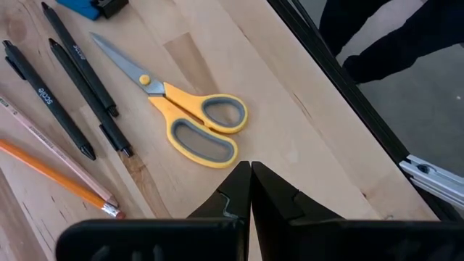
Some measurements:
Q: Always grabbing the leftmost remaining item in view, which of the pencil near (9, 148) or the scissors near (168, 97) gets picked second?
A: the scissors
Q: Seen from the camera, which direction should I sweep my arm to get from the scissors near (168, 97) over to the pencil near (9, 148): left or right?
A: left
Q: Treating the image as a 2D array with row 0 at the bottom, is the pencil near (9, 148) in a lower-numbered row than the scissors near (168, 97)?
A: yes
Q: Zoomed in at the top of this image and scrolling down, which of the pencil near (9, 148) or the scissors near (168, 97) comes into view first?
A: the scissors
